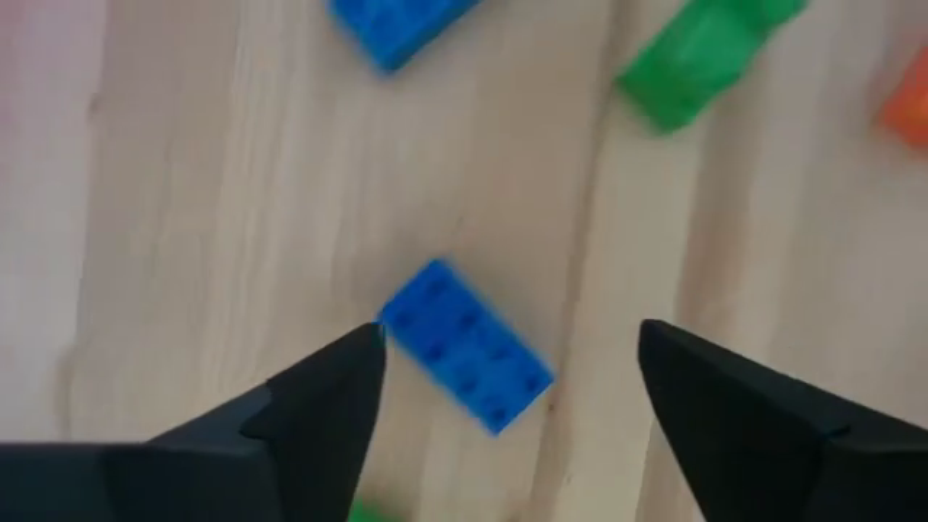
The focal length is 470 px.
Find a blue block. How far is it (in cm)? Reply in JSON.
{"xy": [450, 331], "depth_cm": 17.2}
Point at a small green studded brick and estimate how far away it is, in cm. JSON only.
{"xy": [698, 57], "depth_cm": 16.5}
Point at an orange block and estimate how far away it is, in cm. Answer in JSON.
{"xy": [904, 115], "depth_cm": 18.8}
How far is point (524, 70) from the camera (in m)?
0.191
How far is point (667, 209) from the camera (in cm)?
20.0
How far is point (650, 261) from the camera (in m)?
0.200
